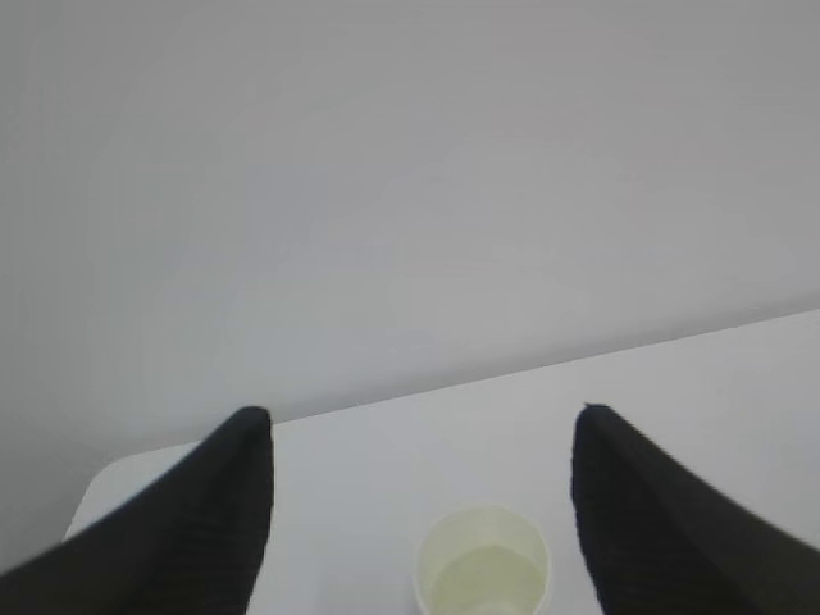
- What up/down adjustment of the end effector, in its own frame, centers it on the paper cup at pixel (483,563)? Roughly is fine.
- down by 0.18 meters
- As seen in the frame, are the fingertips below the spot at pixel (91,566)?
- no
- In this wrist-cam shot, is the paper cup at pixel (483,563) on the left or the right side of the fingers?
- right
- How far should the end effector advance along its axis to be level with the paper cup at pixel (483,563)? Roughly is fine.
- 0.17 meters
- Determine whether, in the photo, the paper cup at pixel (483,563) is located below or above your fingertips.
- below
